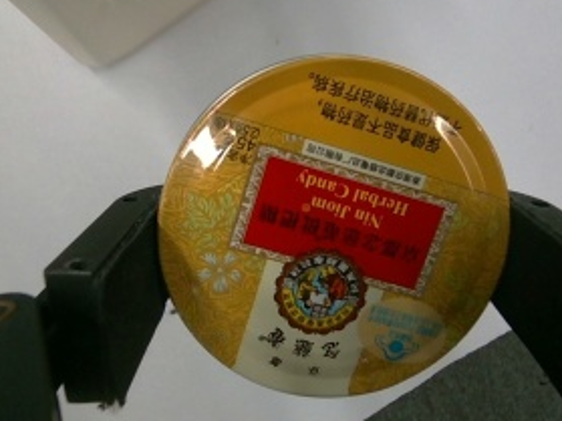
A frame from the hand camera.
(1) Do you know how wide the lid at pixel 335,204 is? Tell me briefly.
Solution: For the lid at pixel 335,204, the width is 2.7 inches.
